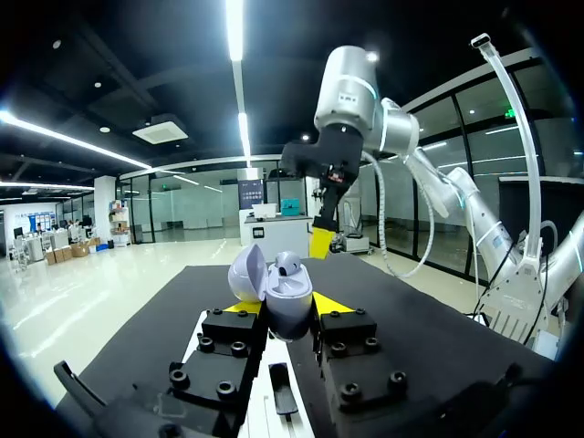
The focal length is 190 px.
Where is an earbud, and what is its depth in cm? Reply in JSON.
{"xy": [286, 260], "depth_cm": 11.2}
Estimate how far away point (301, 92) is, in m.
2.486
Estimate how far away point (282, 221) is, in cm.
252.1
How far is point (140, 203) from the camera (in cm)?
424.3
